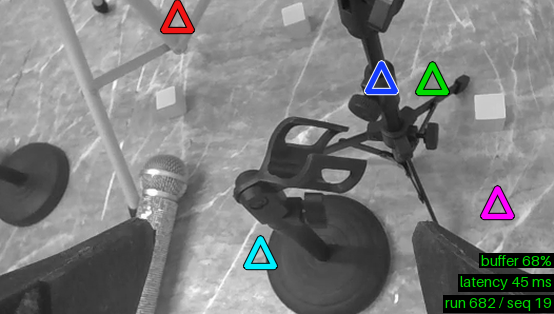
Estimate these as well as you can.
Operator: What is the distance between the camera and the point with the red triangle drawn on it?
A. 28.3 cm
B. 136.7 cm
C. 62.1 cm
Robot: C.
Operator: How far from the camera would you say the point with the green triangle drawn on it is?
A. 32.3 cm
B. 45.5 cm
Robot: B.
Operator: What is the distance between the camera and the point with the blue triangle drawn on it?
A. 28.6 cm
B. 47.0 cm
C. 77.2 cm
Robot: A.
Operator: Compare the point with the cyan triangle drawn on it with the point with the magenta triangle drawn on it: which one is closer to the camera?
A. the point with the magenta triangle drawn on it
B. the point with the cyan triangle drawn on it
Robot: A.
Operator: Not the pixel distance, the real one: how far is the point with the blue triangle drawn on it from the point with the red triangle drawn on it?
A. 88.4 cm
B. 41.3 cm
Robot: B.
